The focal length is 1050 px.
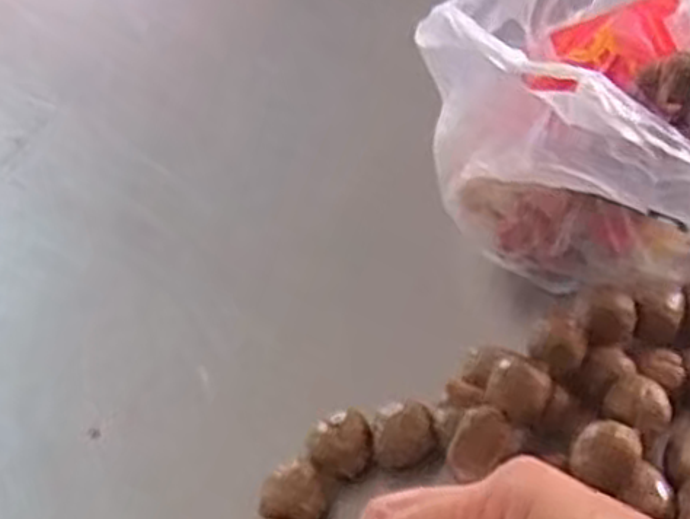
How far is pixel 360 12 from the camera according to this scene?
2.730 feet

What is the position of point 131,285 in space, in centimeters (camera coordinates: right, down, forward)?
(-14.1, 1.5, 73.4)

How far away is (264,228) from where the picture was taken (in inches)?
29.48

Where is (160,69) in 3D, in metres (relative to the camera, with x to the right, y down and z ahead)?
(-0.147, -0.154, 0.860)

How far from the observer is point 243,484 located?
641 mm

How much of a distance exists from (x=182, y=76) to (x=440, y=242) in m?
0.278

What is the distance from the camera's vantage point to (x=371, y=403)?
0.666 m

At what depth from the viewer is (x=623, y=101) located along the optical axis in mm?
455

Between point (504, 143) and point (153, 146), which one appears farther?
point (153, 146)

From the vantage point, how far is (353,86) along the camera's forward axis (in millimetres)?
789

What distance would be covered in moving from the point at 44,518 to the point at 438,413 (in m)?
0.227

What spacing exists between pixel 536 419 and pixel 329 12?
411 millimetres

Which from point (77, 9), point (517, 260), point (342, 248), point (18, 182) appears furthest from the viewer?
point (77, 9)

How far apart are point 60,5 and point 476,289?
0.486 meters

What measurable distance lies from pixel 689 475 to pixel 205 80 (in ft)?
1.612

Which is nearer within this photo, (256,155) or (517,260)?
(517,260)

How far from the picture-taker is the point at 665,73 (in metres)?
0.599

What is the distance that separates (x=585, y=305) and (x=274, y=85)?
13.86 inches

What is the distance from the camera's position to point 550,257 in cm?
61.9

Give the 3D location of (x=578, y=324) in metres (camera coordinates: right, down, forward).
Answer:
(0.127, 0.036, 0.564)

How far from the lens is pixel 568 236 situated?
61.2 cm

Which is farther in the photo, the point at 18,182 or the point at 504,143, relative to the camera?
the point at 18,182

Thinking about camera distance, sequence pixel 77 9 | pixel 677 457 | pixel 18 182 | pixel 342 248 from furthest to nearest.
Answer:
pixel 77 9, pixel 18 182, pixel 342 248, pixel 677 457
